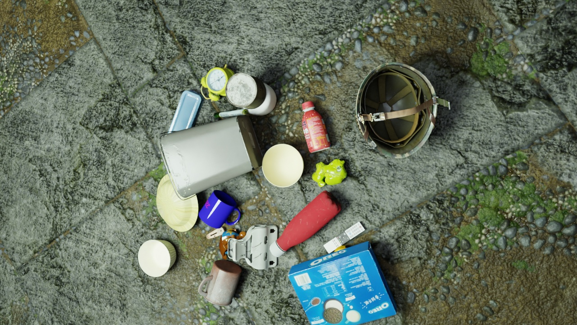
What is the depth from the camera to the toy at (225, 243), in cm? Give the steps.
Opposite edges: (244, 231), (222, 258)
Actual size parallel to the image plane ≈ 10.5 cm
Size in the image = √((244 − 222)² + (258 − 231)²) = 35 px
Focal length ≈ 410 px
Depth = focal length × actual size / size in the image = 410 × 10.5 / 35 = 123.0 cm
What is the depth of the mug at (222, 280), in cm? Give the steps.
Opposite edges: (226, 260), (211, 303)
Actual size parallel to the image plane ≈ 13.4 cm
Size in the image = √((226 − 211)² + (303 − 260)²) = 46 px
Depth = focal length × actual size / size in the image = 410 × 13.4 / 46 = 119.4 cm
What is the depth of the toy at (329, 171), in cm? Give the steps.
Opposite edges: (311, 177), (346, 171)
Actual size parallel to the image plane ≈ 9.7 cm
Size in the image = √((346 − 311)² + (177 − 171)²) = 36 px
Depth = focal length × actual size / size in the image = 410 × 9.7 / 36 = 110.5 cm
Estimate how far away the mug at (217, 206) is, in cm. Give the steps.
Opposite edges: (206, 201), (236, 222)
Actual size parallel to the image plane ≈ 11.0 cm
Size in the image = √((236 − 206)² + (222 − 201)²) = 37 px
Depth = focal length × actual size / size in the image = 410 × 11.0 / 37 = 121.9 cm
